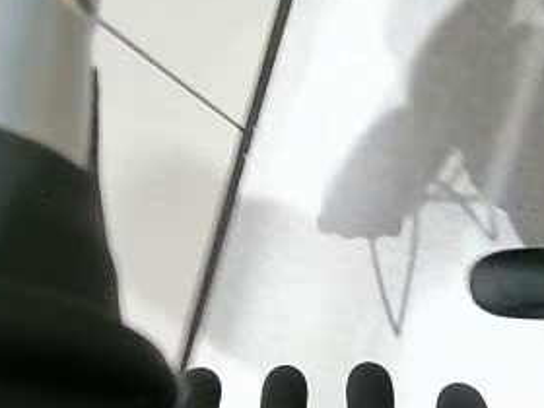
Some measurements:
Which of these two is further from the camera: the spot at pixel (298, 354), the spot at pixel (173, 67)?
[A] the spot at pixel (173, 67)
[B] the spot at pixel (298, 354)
B

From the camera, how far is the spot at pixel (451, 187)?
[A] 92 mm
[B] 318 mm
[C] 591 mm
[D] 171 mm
C

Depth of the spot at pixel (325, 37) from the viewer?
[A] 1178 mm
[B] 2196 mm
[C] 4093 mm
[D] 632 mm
D

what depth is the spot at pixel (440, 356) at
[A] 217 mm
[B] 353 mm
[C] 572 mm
C

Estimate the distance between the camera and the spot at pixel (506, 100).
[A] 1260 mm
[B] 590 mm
B

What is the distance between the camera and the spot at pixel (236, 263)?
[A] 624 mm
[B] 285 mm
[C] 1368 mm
A

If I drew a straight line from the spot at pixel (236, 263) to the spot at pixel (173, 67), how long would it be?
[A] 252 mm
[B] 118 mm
A

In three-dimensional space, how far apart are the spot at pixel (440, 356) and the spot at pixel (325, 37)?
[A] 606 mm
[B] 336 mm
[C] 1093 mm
B

